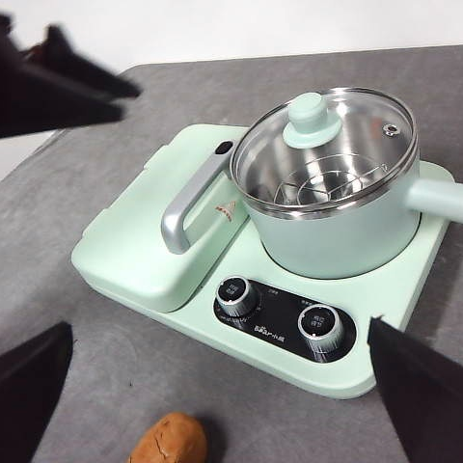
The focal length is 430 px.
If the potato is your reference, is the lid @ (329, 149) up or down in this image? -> up
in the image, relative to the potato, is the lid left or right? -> right
